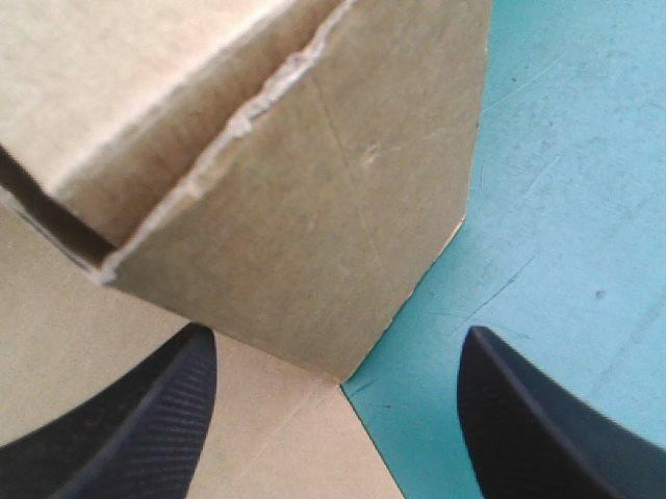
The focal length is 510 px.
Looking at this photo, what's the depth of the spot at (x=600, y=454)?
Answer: 7.1 cm
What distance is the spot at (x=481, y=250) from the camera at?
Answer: 25.1 cm
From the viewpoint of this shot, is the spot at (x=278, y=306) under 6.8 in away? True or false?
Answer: true
